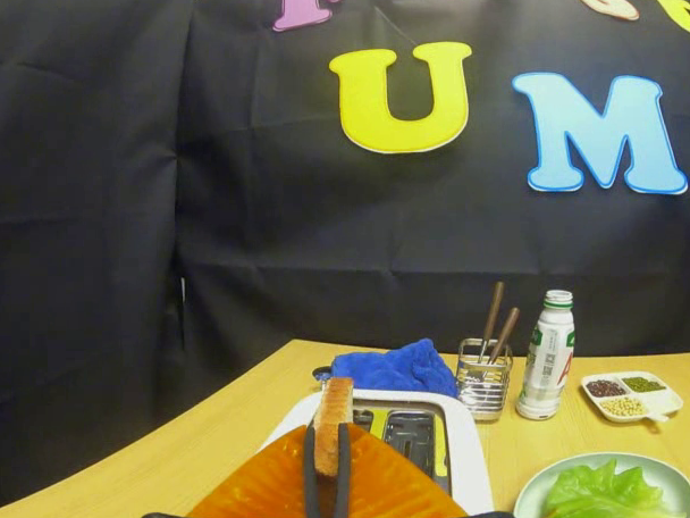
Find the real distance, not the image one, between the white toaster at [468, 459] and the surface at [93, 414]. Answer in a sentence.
The white toaster at [468, 459] and the surface at [93, 414] are 840 mm apart.
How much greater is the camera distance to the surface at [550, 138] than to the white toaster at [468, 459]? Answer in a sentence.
From the viewpoint, the surface at [550, 138] is farther than the white toaster at [468, 459] by approximately 455 mm.
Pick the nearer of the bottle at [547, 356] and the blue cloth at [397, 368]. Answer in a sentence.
Measured from the camera, the closer of the bottle at [547, 356] and the blue cloth at [397, 368] is the bottle.
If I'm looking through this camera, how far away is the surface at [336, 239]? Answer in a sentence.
Relative to the camera, the surface at [336, 239] sits at a depth of 779 mm.
